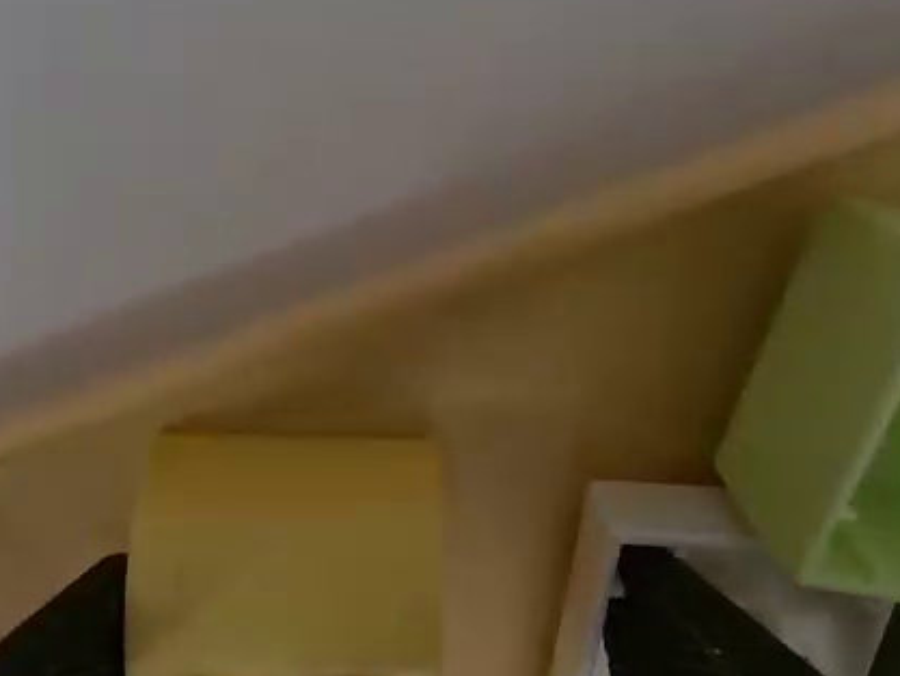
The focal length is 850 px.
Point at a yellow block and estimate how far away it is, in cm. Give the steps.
Pixel: (288, 573)
Opposite edges: (128, 616), (439, 616)
Size in the image = 439 − 128 = 311 px
Actual size ≈ 2.7 cm
Distance = focal length × actual size ÷ size in the image = 850 × 2.7 ÷ 311 = 7.4 cm
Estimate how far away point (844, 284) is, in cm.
8.0
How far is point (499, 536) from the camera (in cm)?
10.5
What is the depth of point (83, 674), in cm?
7.3
